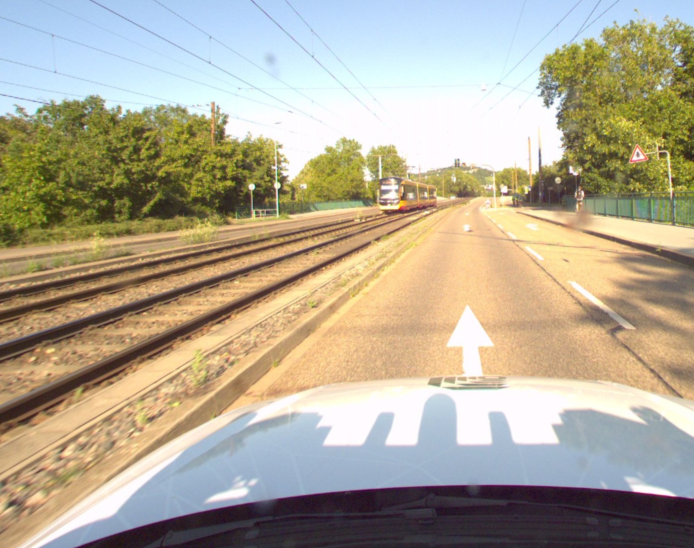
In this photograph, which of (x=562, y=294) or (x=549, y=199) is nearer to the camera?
(x=562, y=294)

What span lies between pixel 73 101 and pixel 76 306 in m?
31.5

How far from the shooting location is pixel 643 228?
15.7m

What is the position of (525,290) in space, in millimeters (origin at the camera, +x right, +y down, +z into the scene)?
(2868, 298, 7406)

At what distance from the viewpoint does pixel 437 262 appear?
1106cm

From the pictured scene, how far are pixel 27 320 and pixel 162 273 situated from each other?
11.0 feet

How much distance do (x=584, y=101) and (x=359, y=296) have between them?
37960 mm

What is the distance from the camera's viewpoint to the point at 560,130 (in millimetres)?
44698

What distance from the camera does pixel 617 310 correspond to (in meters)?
5.88

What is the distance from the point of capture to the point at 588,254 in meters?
11.2

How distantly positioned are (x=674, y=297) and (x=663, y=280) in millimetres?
1574

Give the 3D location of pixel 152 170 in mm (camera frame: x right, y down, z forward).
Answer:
(-9643, -5456, 27251)

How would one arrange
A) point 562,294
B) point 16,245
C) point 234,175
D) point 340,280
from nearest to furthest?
point 562,294 < point 340,280 < point 16,245 < point 234,175

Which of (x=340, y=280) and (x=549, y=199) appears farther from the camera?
(x=549, y=199)

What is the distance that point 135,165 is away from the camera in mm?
26298

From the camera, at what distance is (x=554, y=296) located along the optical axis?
6883 millimetres

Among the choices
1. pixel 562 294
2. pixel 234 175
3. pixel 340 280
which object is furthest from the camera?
pixel 234 175

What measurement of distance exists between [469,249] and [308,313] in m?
8.28

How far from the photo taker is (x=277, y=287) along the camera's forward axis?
353 inches

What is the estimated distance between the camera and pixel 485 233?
19.0m

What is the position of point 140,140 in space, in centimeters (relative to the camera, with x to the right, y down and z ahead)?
(-1041, -704, 2746)

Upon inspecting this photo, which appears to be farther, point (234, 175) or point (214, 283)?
point (234, 175)

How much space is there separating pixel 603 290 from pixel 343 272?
15.4 feet
